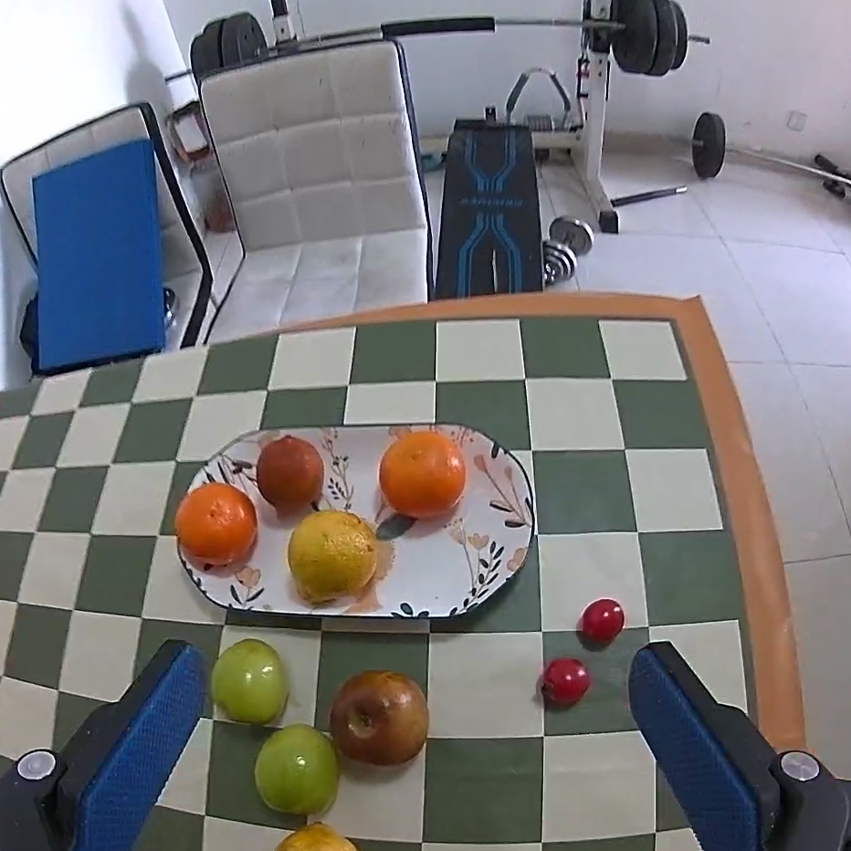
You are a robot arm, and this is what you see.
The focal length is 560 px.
> Could you tell me the width of the orange at pixel (421, 469)?
Around 2.4 in.
> Please tell me whether the fruit-bearing plate at pixel (446, 564) or the red apple at pixel (381, 713) is farther from the camera.
The fruit-bearing plate.
> How far from the camera would you say the orange at pixel (421, 469) is?
Around 15.7 in.
